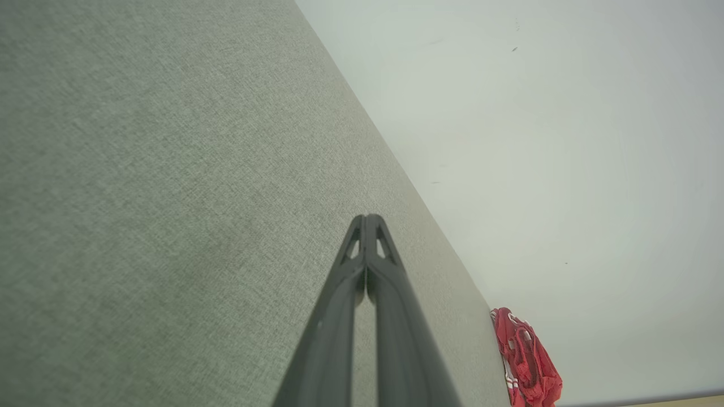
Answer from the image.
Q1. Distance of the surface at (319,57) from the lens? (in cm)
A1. Around 36.1cm.

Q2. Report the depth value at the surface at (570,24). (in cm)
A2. Around 46.6cm.

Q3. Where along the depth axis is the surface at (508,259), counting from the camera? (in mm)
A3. Around 776mm.

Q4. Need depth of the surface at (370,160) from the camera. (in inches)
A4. Around 13.8in.

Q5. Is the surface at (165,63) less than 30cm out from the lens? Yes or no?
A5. Yes.

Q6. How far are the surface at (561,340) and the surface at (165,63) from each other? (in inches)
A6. Around 49.4in.

